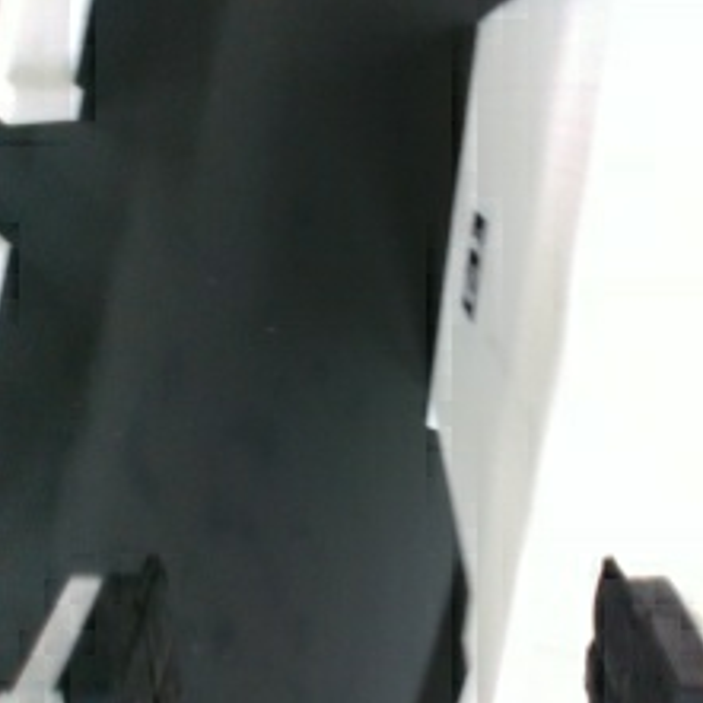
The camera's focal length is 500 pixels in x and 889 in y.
Are the camera and the point at (322, 488) less than 10 centimetres apart? No
depth of the point at (163, 167)
Give it in centimetres. Estimated at 21.6 centimetres.
What distance separates the point at (240, 335) from the camera in centimetres? Depth: 22.6 centimetres.
